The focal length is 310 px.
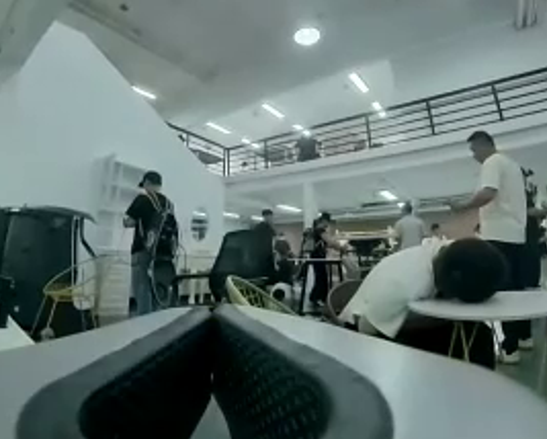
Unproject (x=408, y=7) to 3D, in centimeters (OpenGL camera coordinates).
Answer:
(275.4, 386.9, -490.4)

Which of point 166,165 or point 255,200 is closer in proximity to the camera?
point 166,165

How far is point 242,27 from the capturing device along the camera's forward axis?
5384mm

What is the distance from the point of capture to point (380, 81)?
19.289 ft

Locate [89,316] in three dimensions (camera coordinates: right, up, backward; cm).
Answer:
(-136.2, -79.9, -211.3)

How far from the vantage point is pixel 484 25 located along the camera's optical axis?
4499mm

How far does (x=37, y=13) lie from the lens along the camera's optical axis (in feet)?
4.70

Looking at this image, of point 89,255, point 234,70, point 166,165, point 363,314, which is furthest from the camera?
point 234,70

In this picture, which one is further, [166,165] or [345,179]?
[345,179]

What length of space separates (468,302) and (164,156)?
4.13 metres

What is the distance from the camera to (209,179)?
203.17 inches

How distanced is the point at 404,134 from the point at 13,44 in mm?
5952

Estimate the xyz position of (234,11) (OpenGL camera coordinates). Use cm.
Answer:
(-63.7, 389.7, -494.5)

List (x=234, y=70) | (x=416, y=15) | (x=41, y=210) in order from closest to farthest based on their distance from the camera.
(x=41, y=210) < (x=416, y=15) < (x=234, y=70)

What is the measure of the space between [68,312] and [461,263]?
7.585 ft

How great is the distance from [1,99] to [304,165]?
4914mm

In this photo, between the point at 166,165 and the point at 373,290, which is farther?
the point at 166,165

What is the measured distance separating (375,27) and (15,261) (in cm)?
670.1

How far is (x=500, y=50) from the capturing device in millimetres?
4496

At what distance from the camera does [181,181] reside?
4.46 meters

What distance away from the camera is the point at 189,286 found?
4361 millimetres

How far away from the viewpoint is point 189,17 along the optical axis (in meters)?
4.99

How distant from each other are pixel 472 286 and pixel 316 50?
6.37 metres
